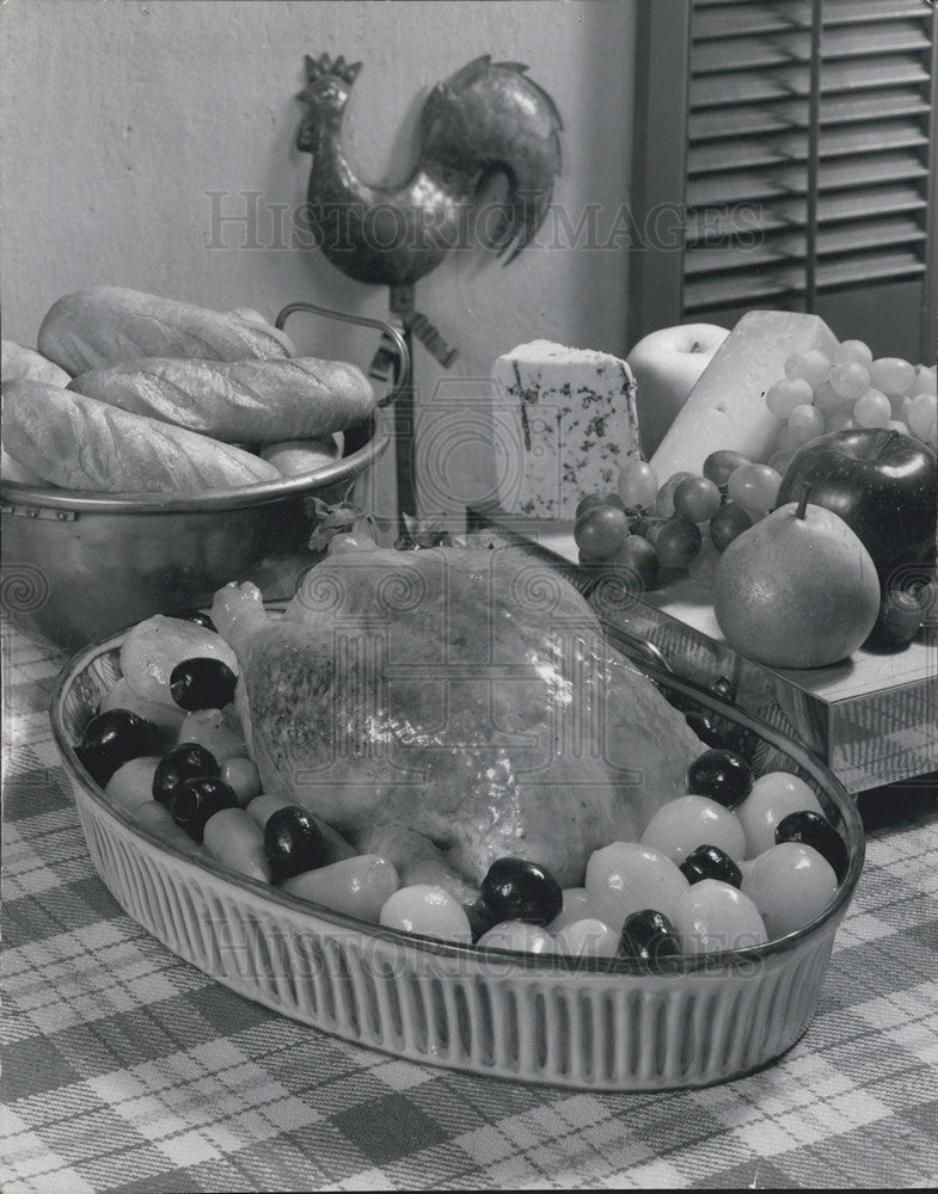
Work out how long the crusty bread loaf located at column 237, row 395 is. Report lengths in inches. 6.8 in
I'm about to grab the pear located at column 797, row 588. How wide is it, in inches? 3.0 in
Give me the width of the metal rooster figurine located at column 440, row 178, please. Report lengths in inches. 7.0 in
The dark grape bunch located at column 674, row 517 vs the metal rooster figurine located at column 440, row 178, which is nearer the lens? The dark grape bunch
